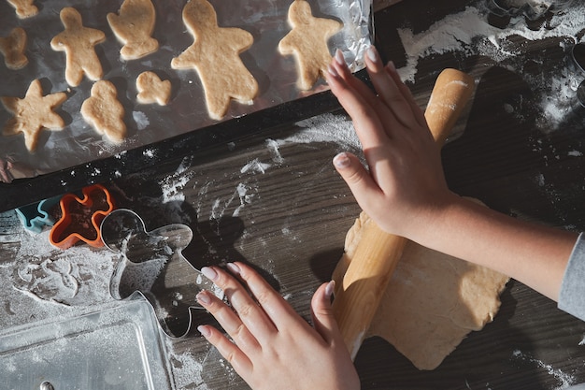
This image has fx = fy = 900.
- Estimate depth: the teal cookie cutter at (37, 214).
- about 894 millimeters
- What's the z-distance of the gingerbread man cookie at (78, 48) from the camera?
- about 906 millimeters
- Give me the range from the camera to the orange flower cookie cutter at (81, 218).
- about 906 millimeters
